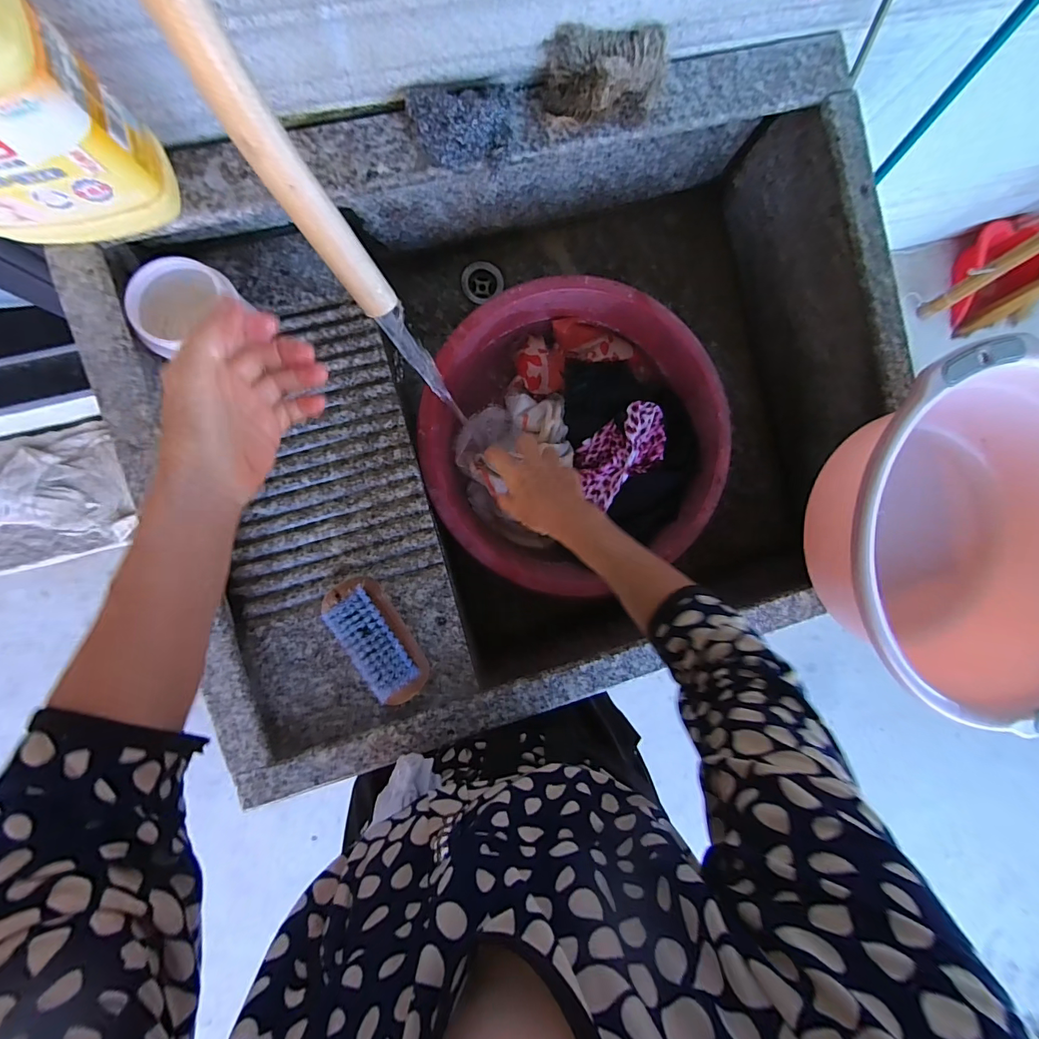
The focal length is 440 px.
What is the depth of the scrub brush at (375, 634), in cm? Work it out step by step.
Edge pixels: (338, 584), (413, 696)
Actual size across the view: about 13.9 cm
Size in pixels = sqrt((413 - 338)^2 + (696 - 584)^2) = 135 px
Distance = focal length * actual size / size in pixels = 440 * 13.9 / 135 = 45.3 cm
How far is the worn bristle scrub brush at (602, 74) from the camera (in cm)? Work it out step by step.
Edge pixels: (541, 74), (665, 74)
Actual size across the view: about 11.4 cm
Size in pixels = 665 - 541 = 124 px
Distance = focal length * actual size / size in pixels = 440 * 11.4 / 124 = 40.5 cm
